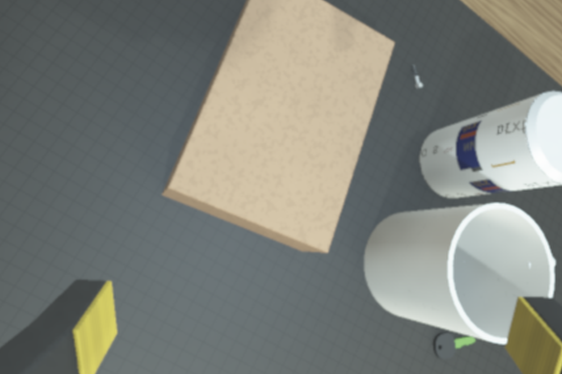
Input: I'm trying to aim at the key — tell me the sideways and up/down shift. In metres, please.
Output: right: 0.139; down: 0.196
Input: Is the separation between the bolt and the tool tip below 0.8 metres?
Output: Yes
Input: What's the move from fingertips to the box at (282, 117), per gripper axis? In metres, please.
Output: left: 0.009; up: 0.010; forward: 0.210
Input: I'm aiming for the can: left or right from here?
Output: right
